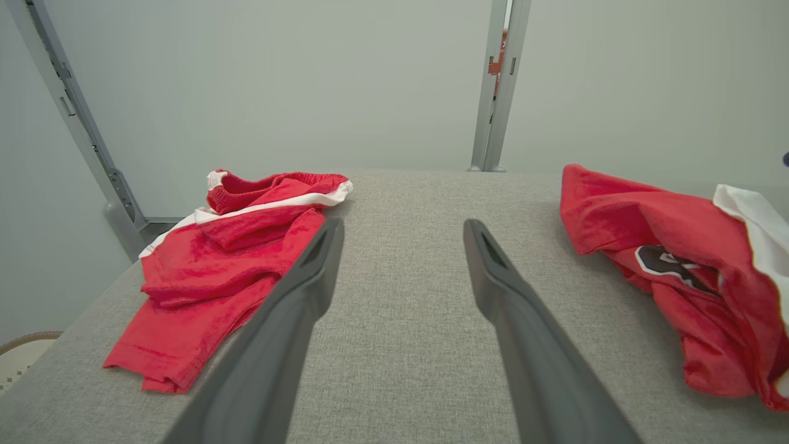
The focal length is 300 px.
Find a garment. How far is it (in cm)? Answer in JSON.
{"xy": [217, 261], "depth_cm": 24.7}
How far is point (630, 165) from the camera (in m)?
0.768
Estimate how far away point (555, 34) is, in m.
0.619
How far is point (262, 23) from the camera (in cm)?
61.9
